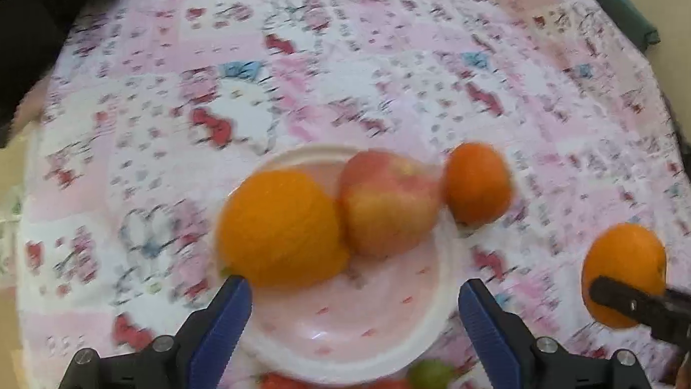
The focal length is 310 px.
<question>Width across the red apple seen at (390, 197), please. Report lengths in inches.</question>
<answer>The red apple seen at (390, 197): about 3.0 inches.</answer>
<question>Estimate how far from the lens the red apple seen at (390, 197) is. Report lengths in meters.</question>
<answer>0.205 meters.</answer>
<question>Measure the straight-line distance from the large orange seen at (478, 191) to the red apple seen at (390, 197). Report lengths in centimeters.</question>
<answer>Best guess: 10.4 centimeters.</answer>
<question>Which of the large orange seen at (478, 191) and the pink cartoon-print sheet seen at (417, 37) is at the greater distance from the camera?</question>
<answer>The pink cartoon-print sheet is further away.</answer>
